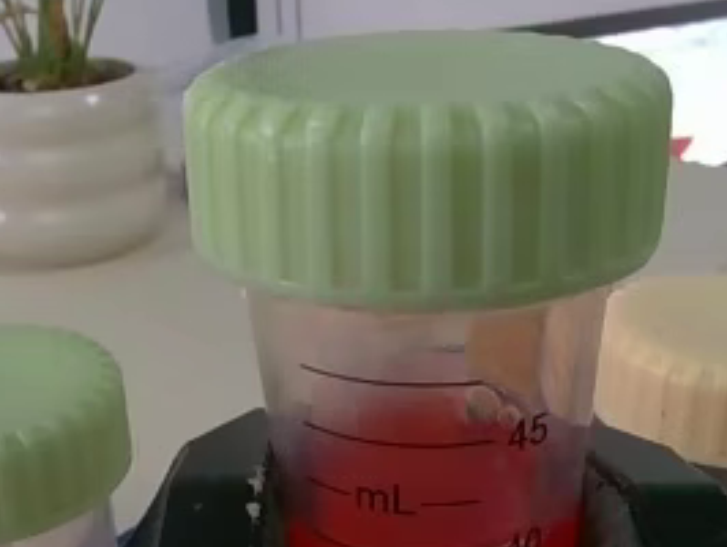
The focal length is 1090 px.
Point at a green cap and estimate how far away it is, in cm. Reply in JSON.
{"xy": [411, 170], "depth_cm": 6.1}
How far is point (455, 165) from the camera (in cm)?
6.1
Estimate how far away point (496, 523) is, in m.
0.076
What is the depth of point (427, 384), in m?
0.071
